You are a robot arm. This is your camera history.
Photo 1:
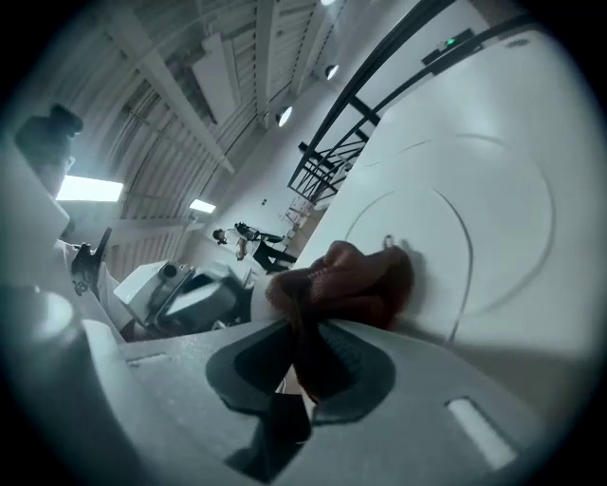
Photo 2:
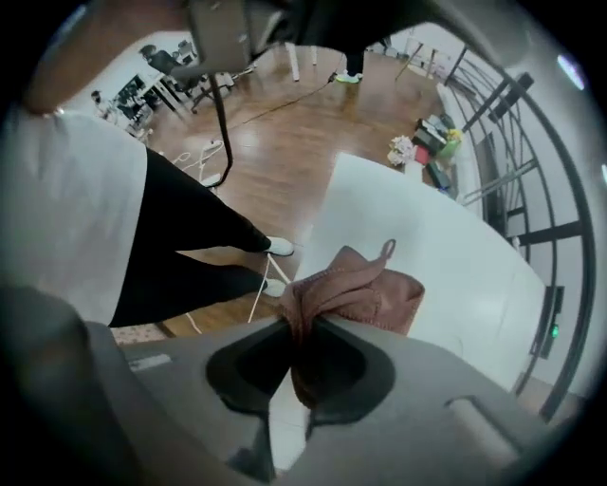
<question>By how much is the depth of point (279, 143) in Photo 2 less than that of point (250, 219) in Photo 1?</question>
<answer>3.41 m</answer>
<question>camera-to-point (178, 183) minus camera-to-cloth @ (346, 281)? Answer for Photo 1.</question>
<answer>approximately 2.16 m</answer>
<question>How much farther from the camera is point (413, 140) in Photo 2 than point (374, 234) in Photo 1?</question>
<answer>0.78 m</answer>
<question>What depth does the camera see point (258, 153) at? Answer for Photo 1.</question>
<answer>approximately 4.01 m</answer>
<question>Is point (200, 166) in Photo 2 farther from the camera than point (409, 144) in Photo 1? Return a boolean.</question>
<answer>true</answer>
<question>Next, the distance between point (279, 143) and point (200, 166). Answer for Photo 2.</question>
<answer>approximately 0.80 m</answer>
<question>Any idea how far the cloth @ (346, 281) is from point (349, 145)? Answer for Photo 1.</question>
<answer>approximately 4.84 m</answer>
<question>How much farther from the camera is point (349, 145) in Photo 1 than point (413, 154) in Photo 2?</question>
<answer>2.81 m</answer>
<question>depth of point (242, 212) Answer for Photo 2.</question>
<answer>approximately 1.01 m</answer>
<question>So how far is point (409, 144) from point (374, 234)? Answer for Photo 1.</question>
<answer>approximately 0.19 m</answer>
